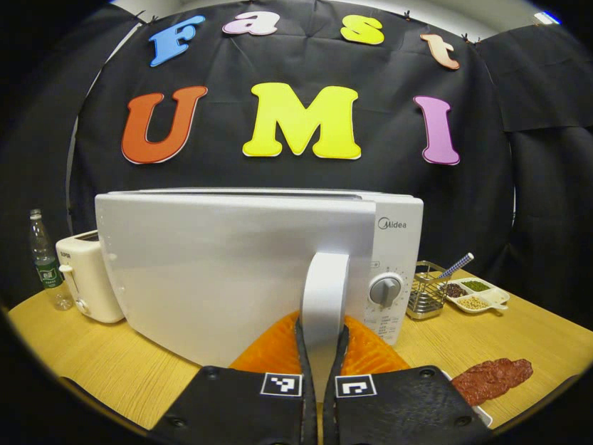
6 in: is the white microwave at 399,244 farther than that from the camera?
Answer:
Yes.
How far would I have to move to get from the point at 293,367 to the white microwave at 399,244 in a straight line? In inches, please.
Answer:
The actual distance between the point at 293,367 and the white microwave at 399,244 is close to 6.9 in.
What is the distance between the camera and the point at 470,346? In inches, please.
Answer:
The point at 470,346 sits 8.5 in from the camera.
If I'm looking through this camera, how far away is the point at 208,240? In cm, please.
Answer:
Looking through the camera, the point at 208,240 is about 14.6 cm away.
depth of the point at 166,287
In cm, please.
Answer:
The camera sees the point at 166,287 at a depth of 16.5 cm.
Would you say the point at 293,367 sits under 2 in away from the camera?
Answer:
No.
